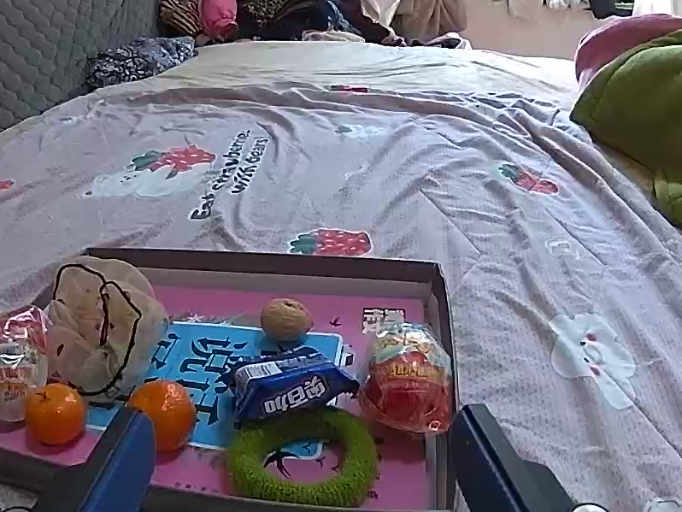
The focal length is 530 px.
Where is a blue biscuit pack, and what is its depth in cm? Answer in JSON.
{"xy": [299, 379], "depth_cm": 26.7}
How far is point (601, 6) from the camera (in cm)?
217.9
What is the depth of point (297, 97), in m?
0.868
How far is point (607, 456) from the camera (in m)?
0.248
